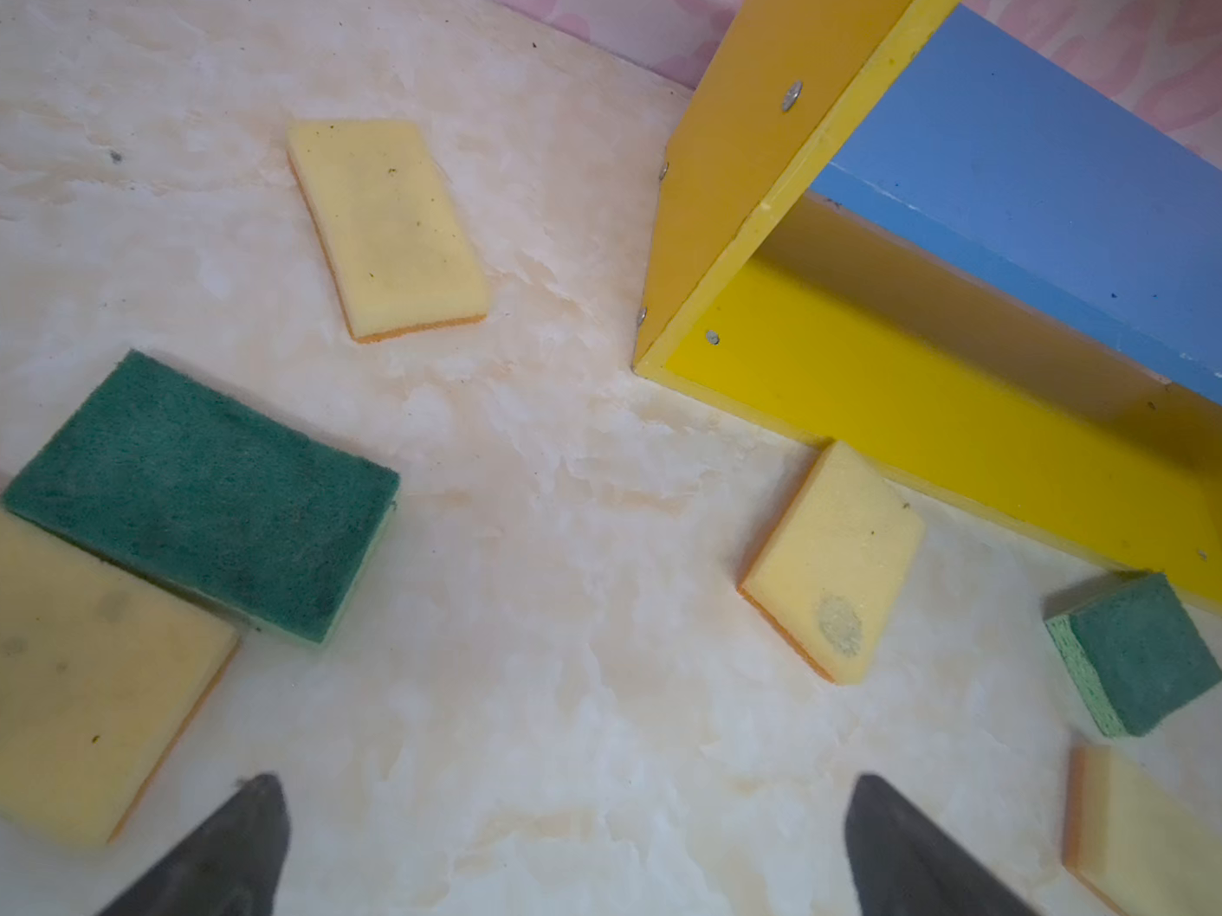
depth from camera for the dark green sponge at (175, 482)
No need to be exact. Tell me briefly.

The camera is 0.22 m from the dark green sponge at (175, 482).

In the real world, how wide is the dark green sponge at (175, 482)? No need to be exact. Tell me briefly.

I'd say 0.07 m.

